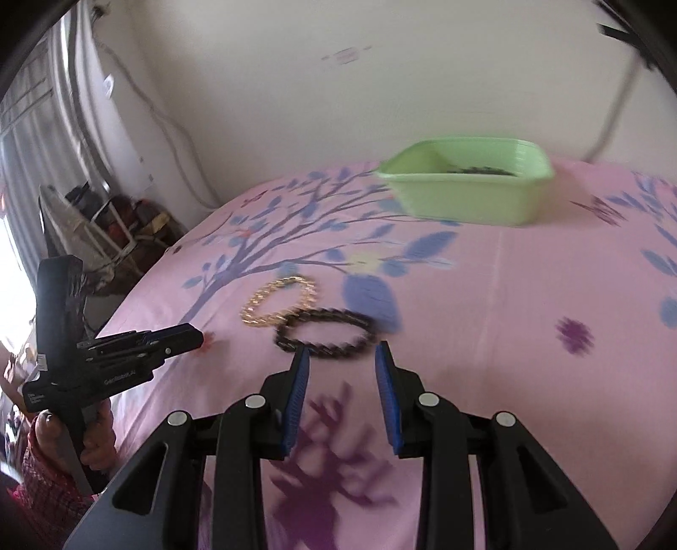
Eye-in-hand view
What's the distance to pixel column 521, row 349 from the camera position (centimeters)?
It's about 11.8 centimeters away.
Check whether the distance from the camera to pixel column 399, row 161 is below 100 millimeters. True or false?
false
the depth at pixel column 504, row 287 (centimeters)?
It's about 15.3 centimeters away.
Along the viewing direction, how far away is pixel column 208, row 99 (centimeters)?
Approximately 44.3 centimeters.
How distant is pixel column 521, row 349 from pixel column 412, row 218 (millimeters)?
Straight line: 175 millimeters.
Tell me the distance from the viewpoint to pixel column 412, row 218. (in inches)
It's about 10.0 inches away.
